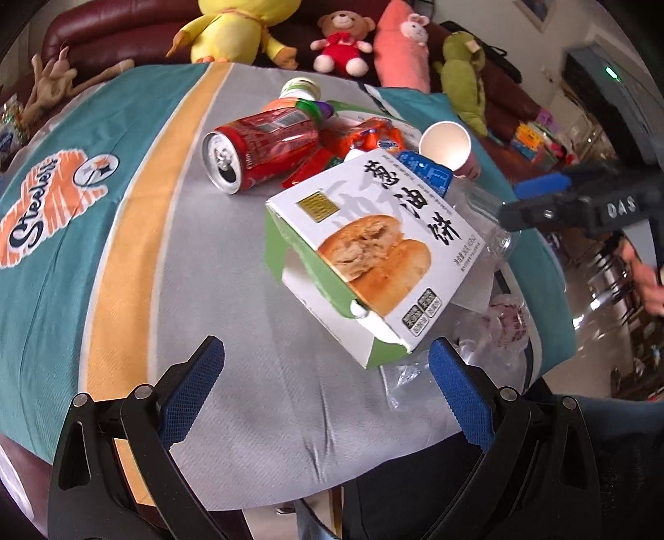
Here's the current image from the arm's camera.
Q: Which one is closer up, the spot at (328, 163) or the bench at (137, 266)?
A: The bench at (137, 266)
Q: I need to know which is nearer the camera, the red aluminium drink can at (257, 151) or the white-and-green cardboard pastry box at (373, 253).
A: The white-and-green cardboard pastry box
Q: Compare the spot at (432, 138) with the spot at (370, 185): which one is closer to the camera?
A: The spot at (370, 185)
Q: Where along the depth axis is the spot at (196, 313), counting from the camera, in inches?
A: About 5.7in
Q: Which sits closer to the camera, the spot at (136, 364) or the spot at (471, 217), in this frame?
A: The spot at (136, 364)
